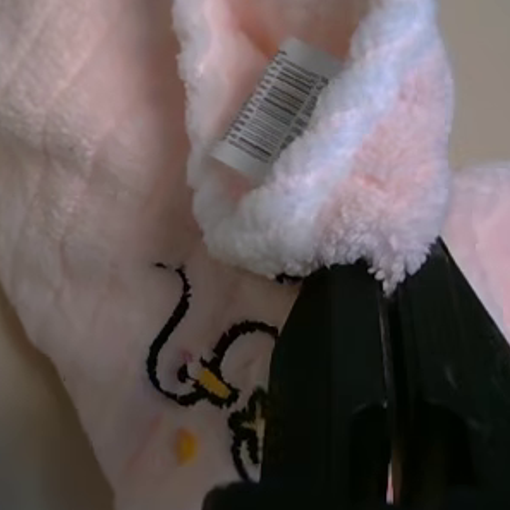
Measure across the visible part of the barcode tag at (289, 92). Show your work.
True span: about 2.3 cm
Endpoints: (239, 169), (317, 50)
Span in pixels = sqrt((317 - 239)^2 + (169 - 50)^2) = 142 px
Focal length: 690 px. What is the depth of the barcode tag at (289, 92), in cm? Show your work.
Distance from the camera = focal length * true span / span in pixels = 690 * 2.3 / 142 = 11.2 cm
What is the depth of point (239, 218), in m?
0.097
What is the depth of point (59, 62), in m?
0.122
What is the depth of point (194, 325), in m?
0.121
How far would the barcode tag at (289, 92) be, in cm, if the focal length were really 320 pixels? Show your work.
Distance from the camera = focal length * true span / span in pixels = 320 * 2.3 / 142 = 5.2 cm
